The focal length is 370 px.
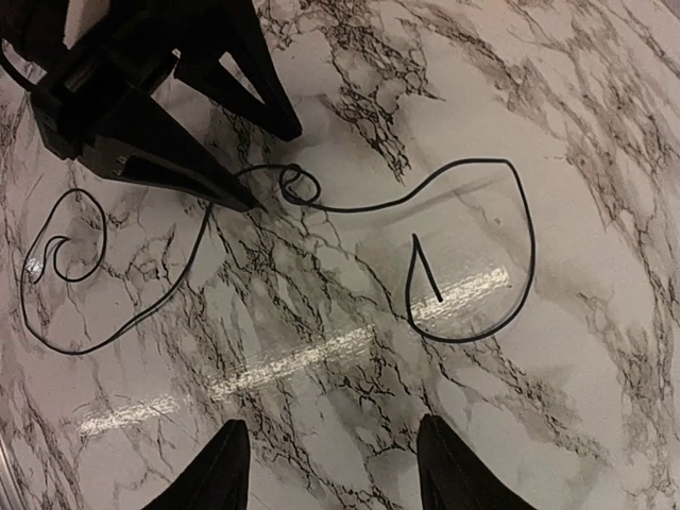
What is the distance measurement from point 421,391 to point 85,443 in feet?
0.732

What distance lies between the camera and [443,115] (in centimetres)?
19.1

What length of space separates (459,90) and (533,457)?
0.680 ft

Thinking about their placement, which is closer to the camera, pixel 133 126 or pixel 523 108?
pixel 133 126

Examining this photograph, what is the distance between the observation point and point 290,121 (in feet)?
0.569

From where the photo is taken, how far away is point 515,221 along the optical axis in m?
0.174

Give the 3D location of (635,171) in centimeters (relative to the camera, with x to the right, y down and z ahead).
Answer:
(18.5, -4.9, 16.6)

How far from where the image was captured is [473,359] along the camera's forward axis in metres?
0.165

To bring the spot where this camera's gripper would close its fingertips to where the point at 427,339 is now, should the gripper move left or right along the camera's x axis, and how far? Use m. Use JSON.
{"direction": "right", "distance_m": 0.046}

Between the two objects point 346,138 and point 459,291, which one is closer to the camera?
point 459,291

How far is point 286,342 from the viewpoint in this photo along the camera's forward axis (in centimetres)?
18.1

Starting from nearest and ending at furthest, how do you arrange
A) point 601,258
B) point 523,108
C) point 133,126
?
point 133,126, point 601,258, point 523,108

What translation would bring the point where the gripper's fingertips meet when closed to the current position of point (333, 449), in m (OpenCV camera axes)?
(0.000, 0.048, 0.074)

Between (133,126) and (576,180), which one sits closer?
(133,126)

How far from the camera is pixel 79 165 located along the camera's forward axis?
0.230 m

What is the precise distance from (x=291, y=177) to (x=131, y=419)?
176 millimetres

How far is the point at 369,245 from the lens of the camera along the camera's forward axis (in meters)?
0.184

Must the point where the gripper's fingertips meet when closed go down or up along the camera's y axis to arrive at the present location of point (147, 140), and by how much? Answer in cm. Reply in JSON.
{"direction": "up", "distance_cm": 9.1}

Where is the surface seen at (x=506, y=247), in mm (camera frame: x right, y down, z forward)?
(89, -3, 172)

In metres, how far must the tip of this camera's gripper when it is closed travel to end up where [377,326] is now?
0.086

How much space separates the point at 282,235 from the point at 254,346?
0.198ft

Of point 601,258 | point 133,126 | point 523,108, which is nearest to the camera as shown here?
point 133,126

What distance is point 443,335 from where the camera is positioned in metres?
0.170

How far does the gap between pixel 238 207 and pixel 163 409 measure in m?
0.126

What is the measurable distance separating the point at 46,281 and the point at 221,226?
157 mm

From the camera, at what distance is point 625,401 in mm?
145

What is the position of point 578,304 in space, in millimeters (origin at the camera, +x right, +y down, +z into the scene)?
(129, 27, 160)
